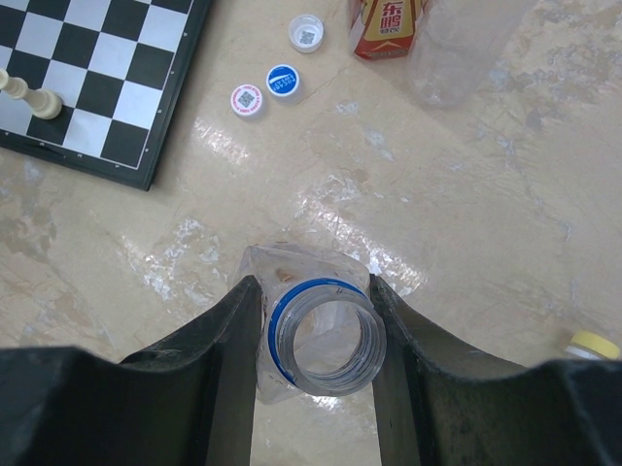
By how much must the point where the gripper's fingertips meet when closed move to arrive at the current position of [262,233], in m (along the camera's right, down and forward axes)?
(-0.048, -0.023, 0.187)

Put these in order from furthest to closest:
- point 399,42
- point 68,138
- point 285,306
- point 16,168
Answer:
point 16,168, point 68,138, point 399,42, point 285,306

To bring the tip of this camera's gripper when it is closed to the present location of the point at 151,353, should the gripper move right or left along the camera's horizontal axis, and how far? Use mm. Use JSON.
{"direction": "left", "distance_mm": 31}

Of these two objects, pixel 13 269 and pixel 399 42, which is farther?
pixel 13 269

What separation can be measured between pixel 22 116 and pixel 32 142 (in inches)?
1.00

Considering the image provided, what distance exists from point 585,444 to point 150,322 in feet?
1.163

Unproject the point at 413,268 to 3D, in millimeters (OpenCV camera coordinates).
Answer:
(81, 25, 328)

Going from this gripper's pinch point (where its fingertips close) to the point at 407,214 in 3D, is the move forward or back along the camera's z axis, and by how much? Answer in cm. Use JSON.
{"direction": "forward", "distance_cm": 18.2}

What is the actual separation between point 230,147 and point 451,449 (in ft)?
1.048

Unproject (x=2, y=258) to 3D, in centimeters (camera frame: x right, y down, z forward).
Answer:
(-29.1, 1.8, 34.7)

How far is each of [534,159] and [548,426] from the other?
345mm

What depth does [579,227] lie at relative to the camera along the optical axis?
0.323 metres

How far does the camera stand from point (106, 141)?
0.327 m

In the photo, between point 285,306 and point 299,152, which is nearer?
point 285,306

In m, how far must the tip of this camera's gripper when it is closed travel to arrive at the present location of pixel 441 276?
0.207

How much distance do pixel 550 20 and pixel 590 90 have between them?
0.072 m

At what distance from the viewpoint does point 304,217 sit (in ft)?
1.100

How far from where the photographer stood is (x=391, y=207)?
332 millimetres

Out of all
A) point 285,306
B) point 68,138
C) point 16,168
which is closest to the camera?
point 285,306

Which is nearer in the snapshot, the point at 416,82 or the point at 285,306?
the point at 285,306

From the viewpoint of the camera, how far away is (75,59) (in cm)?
33.2

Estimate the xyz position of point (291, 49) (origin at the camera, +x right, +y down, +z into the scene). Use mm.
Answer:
(-25, -172, 345)

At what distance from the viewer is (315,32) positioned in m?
0.335

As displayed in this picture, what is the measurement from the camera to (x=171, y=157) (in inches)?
13.54

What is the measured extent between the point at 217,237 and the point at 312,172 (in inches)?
4.01

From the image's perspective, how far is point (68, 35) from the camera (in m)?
0.333

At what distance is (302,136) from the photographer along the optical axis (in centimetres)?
33.9
